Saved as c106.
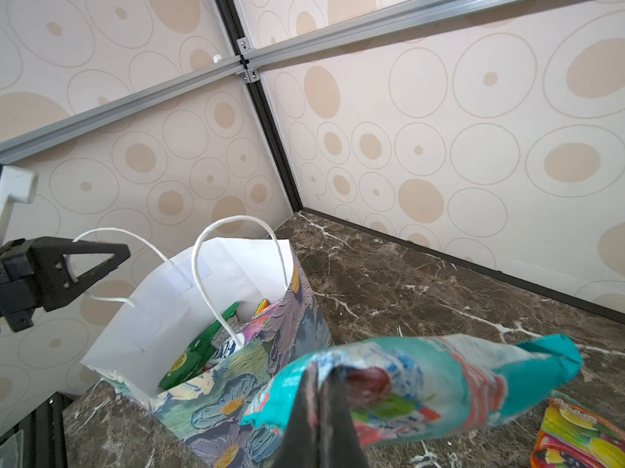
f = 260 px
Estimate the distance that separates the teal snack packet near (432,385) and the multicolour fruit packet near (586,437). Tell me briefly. Straight line: 36.0 centimetres.
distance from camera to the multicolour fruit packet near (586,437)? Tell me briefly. Approximately 28.3 centimetres.
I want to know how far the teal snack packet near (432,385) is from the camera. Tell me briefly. Approximately 9.4 centimetres.
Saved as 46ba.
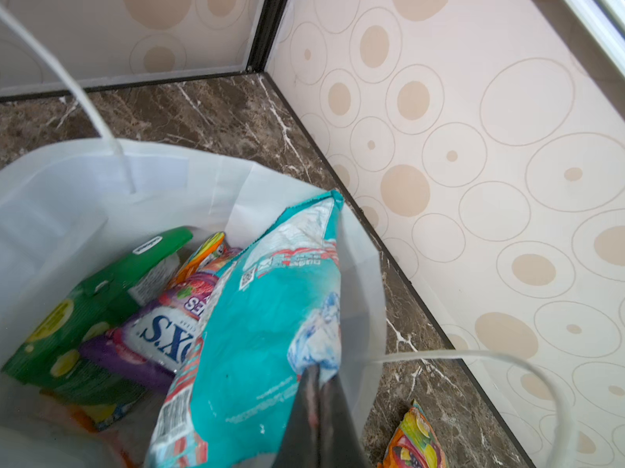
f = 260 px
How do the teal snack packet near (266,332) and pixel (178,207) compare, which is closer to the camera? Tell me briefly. The teal snack packet near (266,332).
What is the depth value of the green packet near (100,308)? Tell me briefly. That's 20.2 centimetres.
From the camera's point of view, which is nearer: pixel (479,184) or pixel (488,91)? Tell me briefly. Pixel (488,91).
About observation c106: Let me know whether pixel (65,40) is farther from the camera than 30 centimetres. yes
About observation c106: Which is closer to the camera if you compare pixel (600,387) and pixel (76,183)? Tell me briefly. Pixel (600,387).
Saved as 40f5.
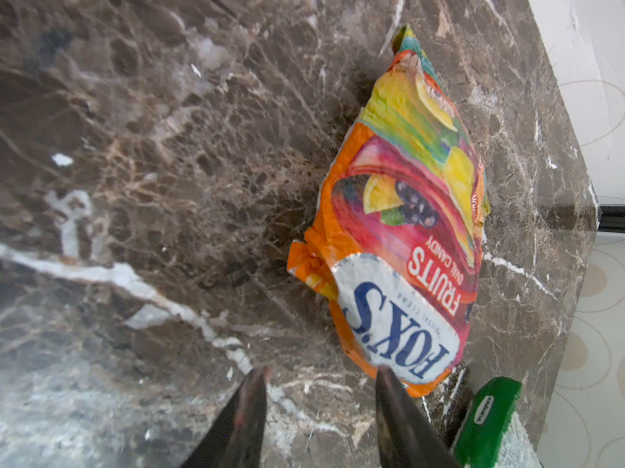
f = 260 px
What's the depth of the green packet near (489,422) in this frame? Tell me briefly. The depth is 19.0 centimetres.
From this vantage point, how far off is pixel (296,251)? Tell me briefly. Looks like 11.1 centimetres.
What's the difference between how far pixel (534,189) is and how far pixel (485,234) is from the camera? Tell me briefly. About 3.8 centimetres.
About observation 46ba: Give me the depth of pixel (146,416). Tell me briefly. Roughly 26.7 centimetres from the viewpoint.
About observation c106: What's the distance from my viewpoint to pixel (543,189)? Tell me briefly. Estimated at 39.6 centimetres.
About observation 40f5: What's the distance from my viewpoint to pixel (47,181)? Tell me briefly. The depth is 8.3 centimetres.
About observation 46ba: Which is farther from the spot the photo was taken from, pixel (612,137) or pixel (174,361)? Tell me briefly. Pixel (612,137) is further away.
